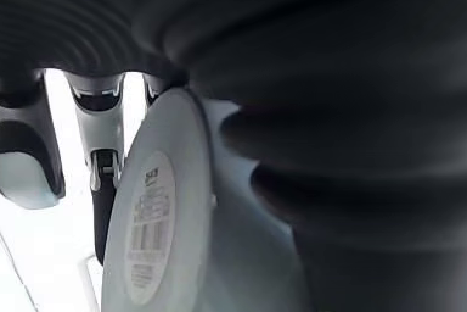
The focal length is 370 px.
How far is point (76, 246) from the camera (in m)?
0.790
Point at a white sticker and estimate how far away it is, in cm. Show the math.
Location: (152, 207)
Edges: (140, 304), (161, 153)
Apparent span = sqrt((161 - 140)^2 + (304 - 153)^2) = 152 px
True span: about 4.1 cm
Depth = focal length * true span / apparent span = 370 * 4.1 / 152 = 10.0 cm
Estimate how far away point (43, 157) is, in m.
0.128
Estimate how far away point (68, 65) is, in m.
0.089
